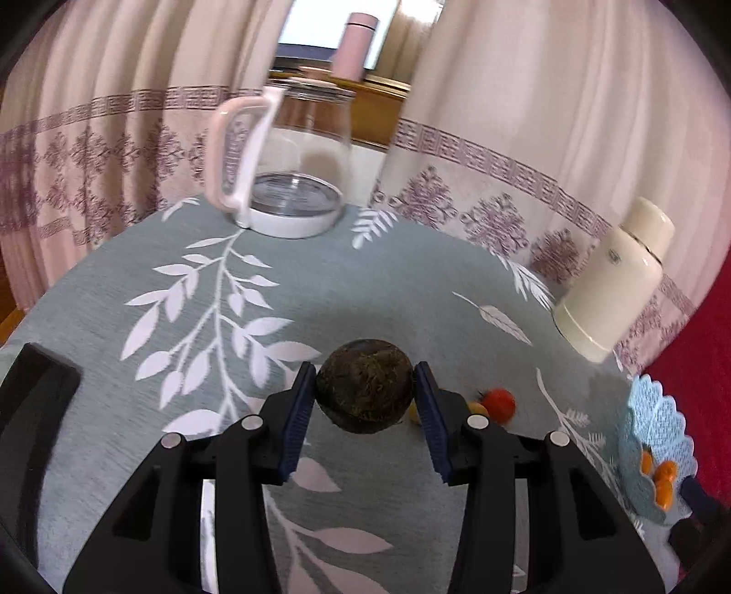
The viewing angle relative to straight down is 53°.
